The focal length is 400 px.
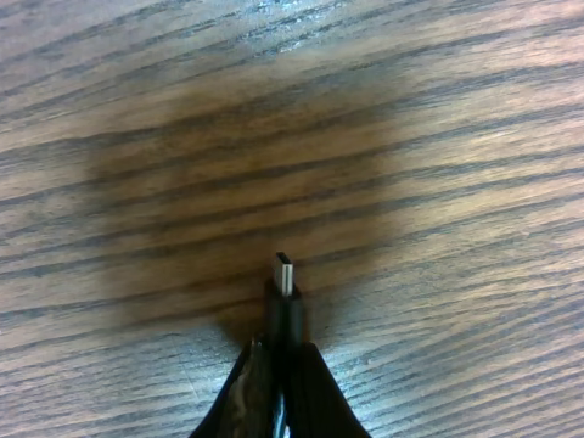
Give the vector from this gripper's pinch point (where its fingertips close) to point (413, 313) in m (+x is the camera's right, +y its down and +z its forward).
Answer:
(0.030, -0.011, 0.002)

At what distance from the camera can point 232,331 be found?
95 mm

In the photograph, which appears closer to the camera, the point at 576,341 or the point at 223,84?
the point at 223,84

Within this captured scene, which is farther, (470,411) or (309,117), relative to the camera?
(470,411)

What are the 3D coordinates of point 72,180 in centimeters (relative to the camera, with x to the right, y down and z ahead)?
(-4.6, -0.8, 8.2)

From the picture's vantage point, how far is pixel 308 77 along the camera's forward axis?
3.11 inches

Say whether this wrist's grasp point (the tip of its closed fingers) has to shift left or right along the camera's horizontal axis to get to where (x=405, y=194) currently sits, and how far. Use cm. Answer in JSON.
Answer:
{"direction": "right", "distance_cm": 2.6}

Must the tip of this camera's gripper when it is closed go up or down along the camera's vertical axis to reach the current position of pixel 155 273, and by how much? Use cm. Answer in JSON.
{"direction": "up", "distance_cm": 2.2}

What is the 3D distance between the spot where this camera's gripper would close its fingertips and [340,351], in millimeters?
13

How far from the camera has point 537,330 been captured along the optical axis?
101mm

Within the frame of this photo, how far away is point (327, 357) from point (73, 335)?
0.200 feet

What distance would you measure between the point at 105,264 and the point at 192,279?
19mm

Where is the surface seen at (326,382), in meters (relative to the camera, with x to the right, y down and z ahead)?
(0.006, 0.029, 0.071)

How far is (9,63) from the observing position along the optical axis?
7.5 cm

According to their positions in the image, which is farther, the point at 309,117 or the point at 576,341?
the point at 576,341

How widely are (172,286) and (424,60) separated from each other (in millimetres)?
73

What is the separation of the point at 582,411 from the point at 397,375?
57mm

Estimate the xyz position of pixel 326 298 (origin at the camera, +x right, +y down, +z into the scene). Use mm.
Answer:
(8, 19, 94)

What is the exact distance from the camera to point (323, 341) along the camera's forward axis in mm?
97

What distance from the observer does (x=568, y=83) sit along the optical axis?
83mm

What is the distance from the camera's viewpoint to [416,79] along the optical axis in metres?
0.081

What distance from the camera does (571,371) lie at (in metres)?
0.105

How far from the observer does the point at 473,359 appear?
0.102 m

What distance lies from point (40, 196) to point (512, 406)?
0.129 m

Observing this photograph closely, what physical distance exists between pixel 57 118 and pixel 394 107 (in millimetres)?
68
